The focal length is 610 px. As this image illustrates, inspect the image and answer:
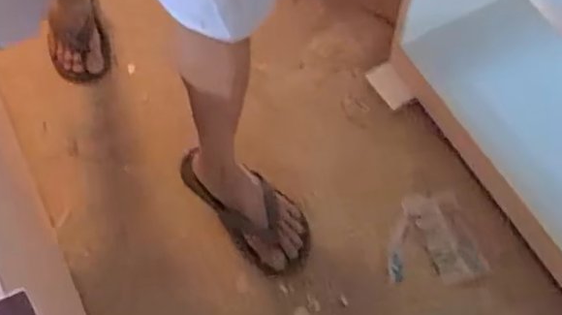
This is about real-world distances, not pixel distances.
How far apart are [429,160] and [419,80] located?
0.153 m

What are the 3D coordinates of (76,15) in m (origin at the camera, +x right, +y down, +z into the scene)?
(-0.388, -0.270, 1.158)

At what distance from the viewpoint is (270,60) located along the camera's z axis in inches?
46.59

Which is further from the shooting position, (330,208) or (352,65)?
(352,65)

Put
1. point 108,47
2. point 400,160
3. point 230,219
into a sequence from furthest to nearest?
point 108,47 > point 400,160 > point 230,219

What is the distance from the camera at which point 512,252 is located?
38.39 inches

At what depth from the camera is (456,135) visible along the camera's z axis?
105.3 centimetres

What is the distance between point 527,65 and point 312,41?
0.408 meters

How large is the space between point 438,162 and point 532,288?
25.8 centimetres

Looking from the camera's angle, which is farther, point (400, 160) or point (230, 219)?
point (400, 160)

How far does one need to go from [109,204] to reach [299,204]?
0.332 m

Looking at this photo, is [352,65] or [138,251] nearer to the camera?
[138,251]

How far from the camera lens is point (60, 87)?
1146 millimetres

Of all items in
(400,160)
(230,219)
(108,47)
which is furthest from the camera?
(108,47)

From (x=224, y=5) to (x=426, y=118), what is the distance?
0.556 m

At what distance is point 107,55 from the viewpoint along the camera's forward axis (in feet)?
3.892

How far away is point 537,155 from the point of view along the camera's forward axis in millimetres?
1061

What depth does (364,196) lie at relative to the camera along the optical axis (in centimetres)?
105.5

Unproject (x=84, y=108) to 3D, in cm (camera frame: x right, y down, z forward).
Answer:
(-36.7, -9.2, 114.3)

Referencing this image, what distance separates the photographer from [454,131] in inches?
41.63

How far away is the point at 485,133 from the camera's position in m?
1.160

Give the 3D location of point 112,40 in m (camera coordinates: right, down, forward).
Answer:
(-0.330, -0.230, 1.198)

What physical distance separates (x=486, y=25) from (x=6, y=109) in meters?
0.915
